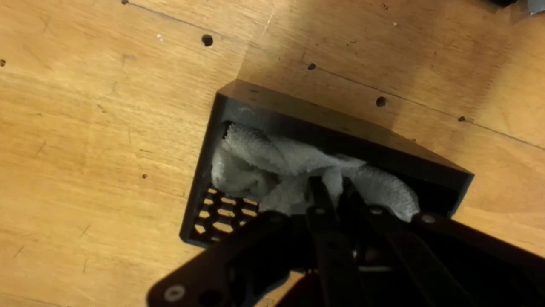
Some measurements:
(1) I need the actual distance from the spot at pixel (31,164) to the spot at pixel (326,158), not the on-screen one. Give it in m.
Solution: 0.273 m
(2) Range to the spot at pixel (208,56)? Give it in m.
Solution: 0.263 m
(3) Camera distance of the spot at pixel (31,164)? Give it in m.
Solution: 0.282 m
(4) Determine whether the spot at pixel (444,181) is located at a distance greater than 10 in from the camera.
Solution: no
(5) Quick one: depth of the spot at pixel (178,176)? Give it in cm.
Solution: 29.1 cm
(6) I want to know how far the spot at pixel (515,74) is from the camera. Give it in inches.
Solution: 10.9 in
